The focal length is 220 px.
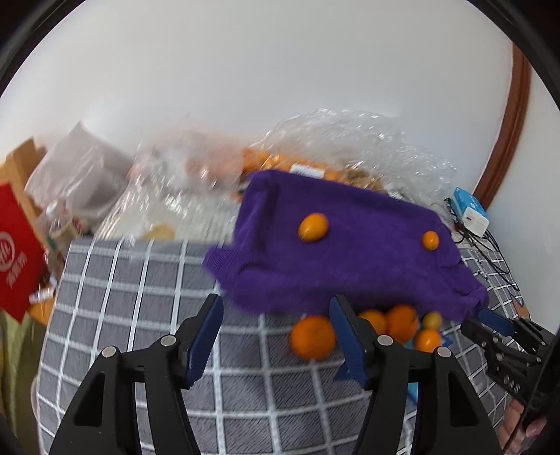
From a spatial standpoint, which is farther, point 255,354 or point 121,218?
point 121,218

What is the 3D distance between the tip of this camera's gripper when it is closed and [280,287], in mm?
52

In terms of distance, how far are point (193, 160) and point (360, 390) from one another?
0.349 m

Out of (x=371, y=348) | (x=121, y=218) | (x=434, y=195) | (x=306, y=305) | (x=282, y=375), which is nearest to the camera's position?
(x=371, y=348)

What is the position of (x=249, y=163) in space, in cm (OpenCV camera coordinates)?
(-4.8, -14.2, 36.5)

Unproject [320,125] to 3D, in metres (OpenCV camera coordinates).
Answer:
(0.079, -0.211, 0.342)

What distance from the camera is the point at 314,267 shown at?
0.242 m

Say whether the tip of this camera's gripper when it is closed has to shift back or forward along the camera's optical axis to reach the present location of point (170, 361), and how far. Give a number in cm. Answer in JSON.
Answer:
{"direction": "back", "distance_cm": 6.9}

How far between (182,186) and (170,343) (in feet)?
0.816

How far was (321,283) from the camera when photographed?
0.618 ft

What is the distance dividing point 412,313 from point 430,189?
0.374m

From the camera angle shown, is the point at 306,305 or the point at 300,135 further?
the point at 300,135

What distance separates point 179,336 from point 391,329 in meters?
0.187

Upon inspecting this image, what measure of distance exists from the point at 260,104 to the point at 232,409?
0.469 meters

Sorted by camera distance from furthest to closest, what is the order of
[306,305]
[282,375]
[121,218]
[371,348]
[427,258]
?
1. [427,258]
2. [121,218]
3. [306,305]
4. [282,375]
5. [371,348]

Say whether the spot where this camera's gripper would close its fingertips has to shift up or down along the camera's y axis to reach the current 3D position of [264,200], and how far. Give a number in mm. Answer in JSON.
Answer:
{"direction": "up", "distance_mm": 89}

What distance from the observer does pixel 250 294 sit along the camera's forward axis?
182 mm

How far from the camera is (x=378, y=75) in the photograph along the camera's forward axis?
0.305 metres

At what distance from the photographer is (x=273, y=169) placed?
328 mm

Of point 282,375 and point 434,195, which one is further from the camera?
point 434,195

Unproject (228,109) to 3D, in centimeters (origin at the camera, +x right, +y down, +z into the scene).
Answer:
(-9.6, -26.9, 36.6)

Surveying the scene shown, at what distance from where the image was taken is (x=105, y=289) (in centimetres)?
17.6

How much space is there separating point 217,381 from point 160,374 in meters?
0.118

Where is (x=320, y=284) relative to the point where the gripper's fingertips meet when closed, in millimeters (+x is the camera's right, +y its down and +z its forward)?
(40, 2, 57)

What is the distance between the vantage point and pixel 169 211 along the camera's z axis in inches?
10.10

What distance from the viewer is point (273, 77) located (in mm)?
323

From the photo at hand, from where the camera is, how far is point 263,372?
6.28 inches
